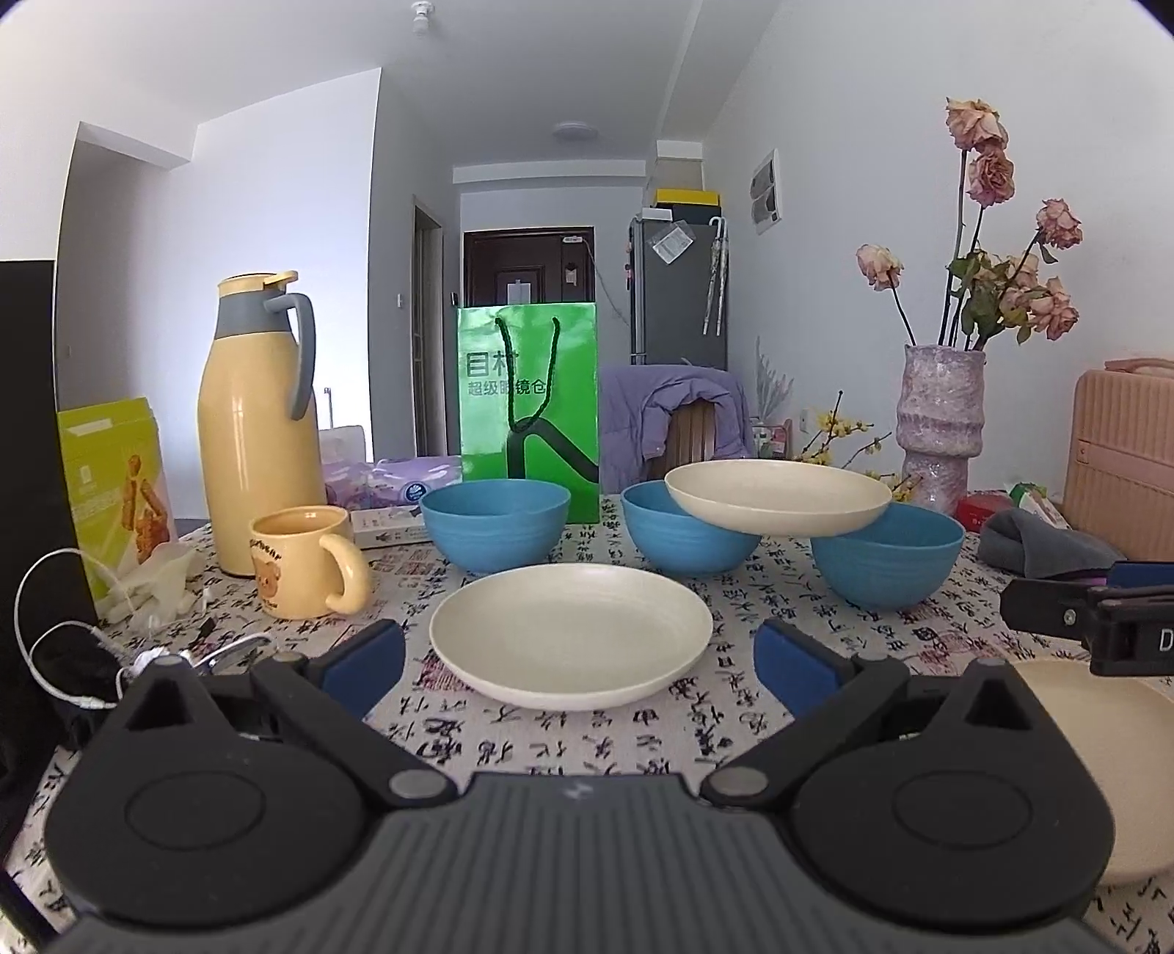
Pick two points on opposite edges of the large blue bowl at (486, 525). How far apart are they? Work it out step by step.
True span ≈ 12.6 cm
Edge pixels: (430, 535), (567, 512)
Span in the image = √((567 - 430)² + (535 - 512)²) = 139 px
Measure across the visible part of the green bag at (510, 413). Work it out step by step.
True span ≈ 16.5 cm
Edge pixels: (460, 415), (597, 412)
Span in the image = √((597 - 460)² + (415 - 412)²) = 137 px
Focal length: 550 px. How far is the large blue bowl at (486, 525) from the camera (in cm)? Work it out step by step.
Depth = focal length · true span / span in the image = 550 · 12.6 / 139 = 49.9 cm
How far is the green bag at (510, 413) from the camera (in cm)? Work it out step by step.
Depth = focal length · true span / span in the image = 550 · 16.5 / 137 = 66.2 cm
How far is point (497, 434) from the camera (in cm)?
65.4
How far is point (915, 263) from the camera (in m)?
1.146
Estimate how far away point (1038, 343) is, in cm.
73.6
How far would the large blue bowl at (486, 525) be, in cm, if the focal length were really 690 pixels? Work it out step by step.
Depth = focal length · true span / span in the image = 690 · 12.6 / 139 = 62.5 cm
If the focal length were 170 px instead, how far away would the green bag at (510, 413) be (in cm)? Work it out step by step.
Depth = focal length · true span / span in the image = 170 · 16.5 / 137 = 20.5 cm
